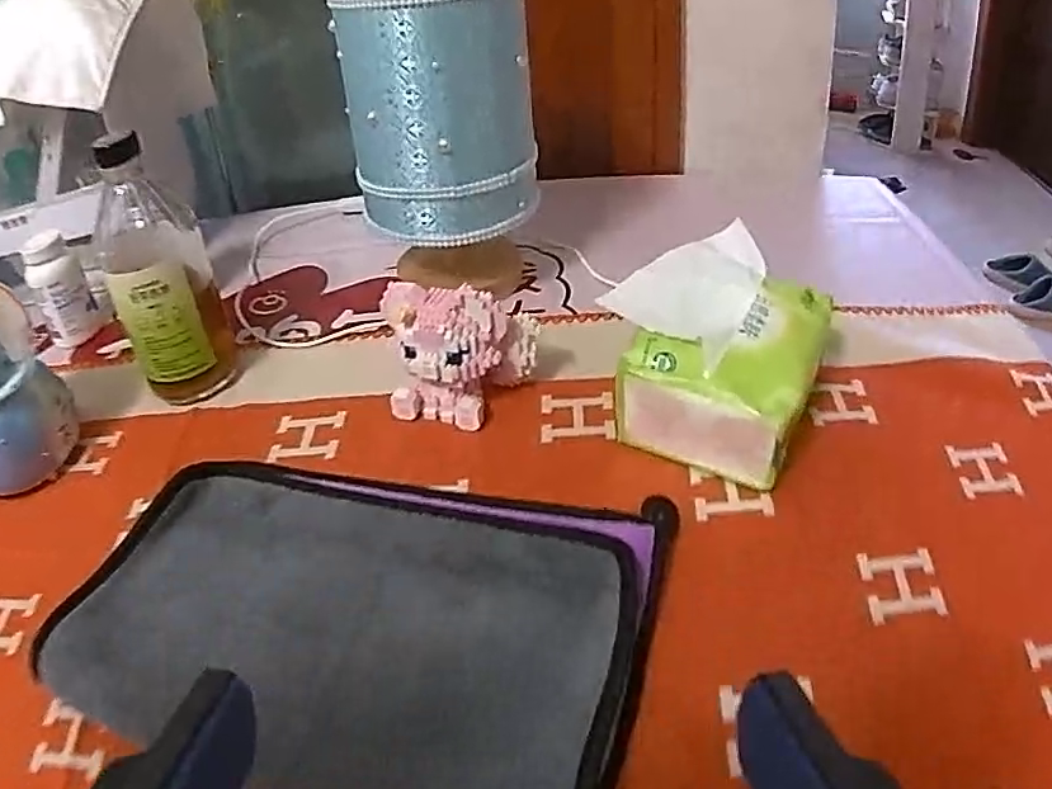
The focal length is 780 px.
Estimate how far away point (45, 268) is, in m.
0.559
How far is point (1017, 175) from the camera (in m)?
2.414
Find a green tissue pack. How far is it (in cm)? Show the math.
Position in the image: (721, 420)
Edge pixels: (636, 336), (808, 398)
Apparent span = sqrt((808 - 636)^2 + (398 - 336)^2) = 183 px
Actual span: about 10.3 cm
Distance from the camera = focal length * actual span / apparent span = 780 * 10.3 / 183 = 43.9 cm
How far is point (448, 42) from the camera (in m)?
0.431
